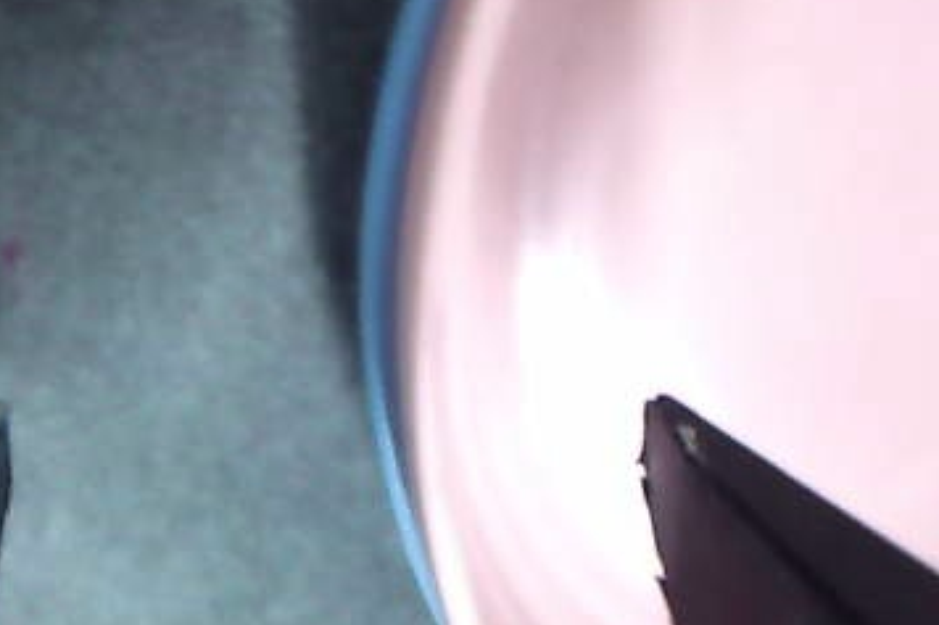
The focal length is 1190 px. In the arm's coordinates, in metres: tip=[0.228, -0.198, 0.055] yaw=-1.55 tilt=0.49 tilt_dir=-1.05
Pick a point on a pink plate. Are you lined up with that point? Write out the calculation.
Pink plate: at (787, 125)
Where the gripper would land: (226, 353)
Gap right in the picture ≈ 0.083 m
Gap up in the picture ≈ 0.026 m
Picture right, in the arm's axes = (cos(yaw), sin(yaw)) = (cos(-1.55), sin(-1.55)) = (0.021, -1.000)
Picture up, in the arm's axes = (-sin(yaw), cos(yaw)) = (1.000, 0.021)
Move = gap right * picture right + gap up * picture up = 0.083 * (0.021, -1.000) + 0.026 * (1.000, 0.021) = (0.028, -0.082) m
New position = tip + move = (0.228, -0.198) + (0.028, -0.082) = (0.256, -0.280) m
Length of the move = sqrt(0.028^2 + (-0.082)^2) = 0.087 m
Lined up (within 0.02 m)? 0.087 >= 0.02, so no
